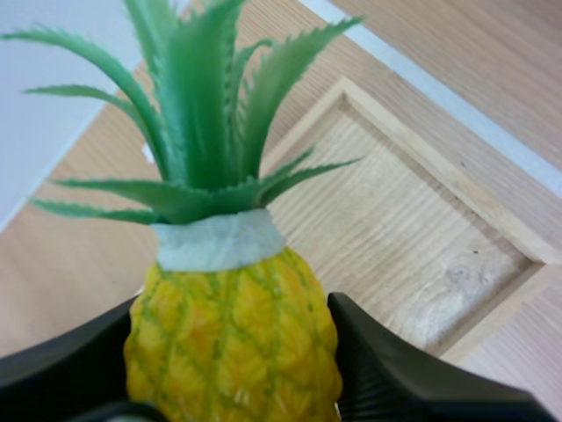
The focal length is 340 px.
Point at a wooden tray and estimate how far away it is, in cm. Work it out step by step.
Location: (395, 229)
Edge pixels: (286, 138), (502, 322)
Span in pixels = √((502 - 286)² + (322 - 138)²) = 284 px
Actual span ≈ 15.8 cm
Depth = focal length × actual span / span in pixels = 340 × 15.8 / 284 = 18.9 cm
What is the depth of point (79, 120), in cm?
28.6
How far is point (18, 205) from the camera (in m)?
0.30
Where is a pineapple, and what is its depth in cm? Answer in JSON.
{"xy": [233, 338], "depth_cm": 7.7}
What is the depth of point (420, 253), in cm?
20.3
